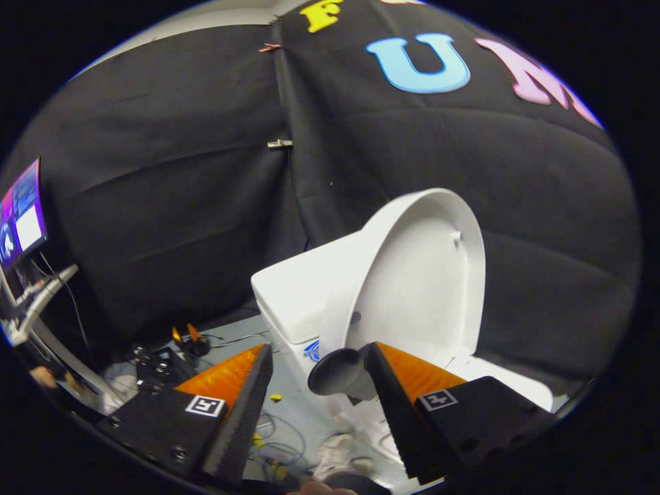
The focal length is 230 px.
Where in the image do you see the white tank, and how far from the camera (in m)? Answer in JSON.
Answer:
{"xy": [300, 289], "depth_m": 0.225}

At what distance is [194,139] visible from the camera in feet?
2.307

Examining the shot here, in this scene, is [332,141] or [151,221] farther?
[332,141]

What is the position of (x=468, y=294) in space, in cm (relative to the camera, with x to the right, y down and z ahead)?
(27.2, 10.1, 37.1)

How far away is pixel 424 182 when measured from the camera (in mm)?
659

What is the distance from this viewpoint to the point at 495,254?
0.517 metres

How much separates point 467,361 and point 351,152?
3.025 ft

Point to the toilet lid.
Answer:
[423,274]

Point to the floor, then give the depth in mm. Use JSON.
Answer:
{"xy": [284, 413], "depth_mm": 509}

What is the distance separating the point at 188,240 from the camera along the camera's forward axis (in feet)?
2.684

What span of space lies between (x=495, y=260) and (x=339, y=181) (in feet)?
2.487

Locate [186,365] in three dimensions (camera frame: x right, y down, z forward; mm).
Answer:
(-438, 413, 496)

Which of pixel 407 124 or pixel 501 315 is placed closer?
pixel 501 315

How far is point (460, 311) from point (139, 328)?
4.247 ft

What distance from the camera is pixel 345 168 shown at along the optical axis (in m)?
0.950

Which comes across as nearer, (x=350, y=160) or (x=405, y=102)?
(x=405, y=102)

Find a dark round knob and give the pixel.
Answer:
(334, 372)

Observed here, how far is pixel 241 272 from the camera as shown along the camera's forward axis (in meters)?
1.025

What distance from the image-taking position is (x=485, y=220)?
524mm

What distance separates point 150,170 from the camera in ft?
2.051

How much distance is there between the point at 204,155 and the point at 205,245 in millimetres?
448
